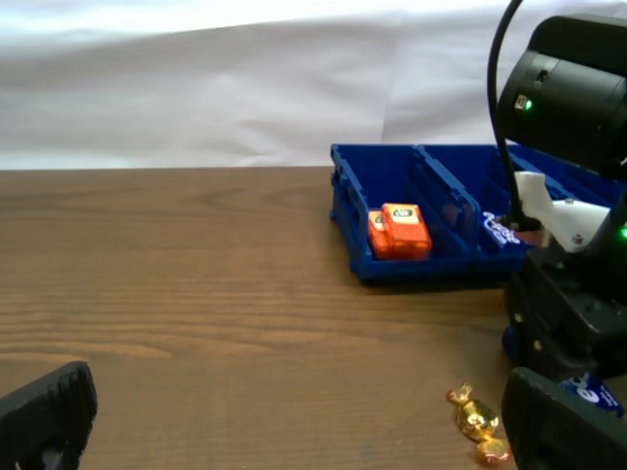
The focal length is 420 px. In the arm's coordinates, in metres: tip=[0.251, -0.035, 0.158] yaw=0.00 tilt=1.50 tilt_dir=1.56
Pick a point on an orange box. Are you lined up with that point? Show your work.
Orange box: at (408, 235)
Where the gripper would land, going straight down: below the picture
Error right in the picture ≈ 0.096 m
Error up in the picture ≈ 0.272 m
Picture right, in the arm's axes = (cos(yaw), sin(yaw)) = (cos(0.00), sin(0.00)) = (1.000, 0.000)
Picture up, in the arm's axes = (-sin(yaw), cos(yaw)) = (0.000, 1.000)
Move = error right * picture right + error up * picture up = 0.096 * (1.000, 0.000) + 0.272 * (0.000, 1.000) = (0.096, 0.272) m
Target = tip + move = (0.251, -0.035) + (0.096, 0.272) = (0.347, 0.237) m
Length of the move = sqrt(0.096^2 + 0.272^2) = 0.288 m
Lined up (within 0.02 m)? 0.288 >= 0.02, so no
